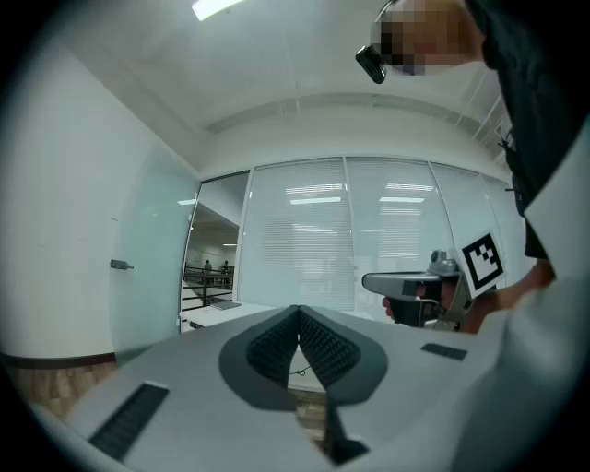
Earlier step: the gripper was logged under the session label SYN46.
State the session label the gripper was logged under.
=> The gripper was logged under the session label SYN46.
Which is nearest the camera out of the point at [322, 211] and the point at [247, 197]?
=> point at [322, 211]
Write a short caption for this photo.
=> A wide-angle view over a gripper's dark, ridged jaws shows a person holding a similar device in a room with glass partitions.
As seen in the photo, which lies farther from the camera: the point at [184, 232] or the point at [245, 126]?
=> point at [245, 126]
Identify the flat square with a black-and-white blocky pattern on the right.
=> A fiducial marker
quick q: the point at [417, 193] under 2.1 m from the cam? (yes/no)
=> Yes
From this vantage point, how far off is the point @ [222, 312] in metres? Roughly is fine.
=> 0.8
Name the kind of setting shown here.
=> An indoor office-like room
